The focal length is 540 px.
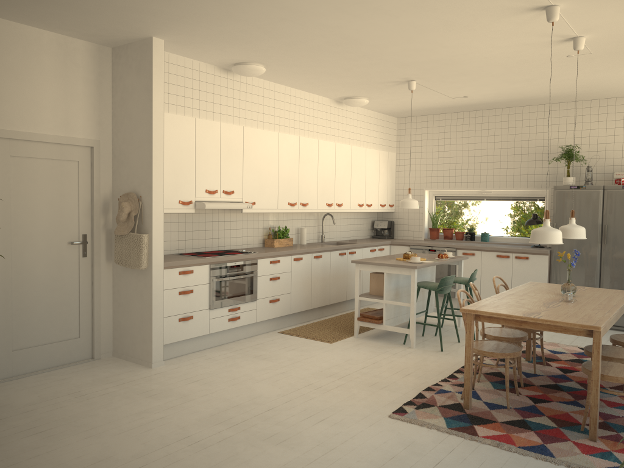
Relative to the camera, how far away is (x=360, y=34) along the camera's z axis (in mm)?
4509

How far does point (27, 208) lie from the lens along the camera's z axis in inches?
177

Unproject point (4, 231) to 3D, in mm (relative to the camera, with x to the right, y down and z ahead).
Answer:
(-2480, 15, 4360)

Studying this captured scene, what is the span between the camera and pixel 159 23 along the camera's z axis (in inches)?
170

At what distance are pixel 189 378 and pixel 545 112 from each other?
588 cm

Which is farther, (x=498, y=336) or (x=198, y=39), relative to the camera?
(x=198, y=39)

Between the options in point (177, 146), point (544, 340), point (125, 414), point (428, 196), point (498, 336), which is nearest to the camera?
point (125, 414)

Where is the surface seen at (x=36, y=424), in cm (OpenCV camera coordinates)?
(-181, 128, 356)

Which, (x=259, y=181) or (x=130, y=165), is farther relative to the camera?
(x=259, y=181)

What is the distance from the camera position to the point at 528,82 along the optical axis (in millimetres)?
6158

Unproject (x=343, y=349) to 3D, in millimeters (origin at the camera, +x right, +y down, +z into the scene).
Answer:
(321, 1221, 5522)

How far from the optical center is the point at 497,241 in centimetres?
802

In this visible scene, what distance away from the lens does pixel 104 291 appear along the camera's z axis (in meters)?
5.07

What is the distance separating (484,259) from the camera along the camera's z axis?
7428 millimetres

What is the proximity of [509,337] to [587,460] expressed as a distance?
1.32m

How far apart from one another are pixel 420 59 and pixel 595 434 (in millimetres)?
3551

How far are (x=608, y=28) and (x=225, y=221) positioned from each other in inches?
164

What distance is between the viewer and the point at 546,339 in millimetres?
6086

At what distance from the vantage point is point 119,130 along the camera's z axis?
4.99 m

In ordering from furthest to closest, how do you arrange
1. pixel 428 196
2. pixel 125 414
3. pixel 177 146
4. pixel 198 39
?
pixel 428 196, pixel 177 146, pixel 198 39, pixel 125 414

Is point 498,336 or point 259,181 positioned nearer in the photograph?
point 498,336

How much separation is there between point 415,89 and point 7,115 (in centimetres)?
445

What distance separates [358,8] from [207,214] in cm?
297
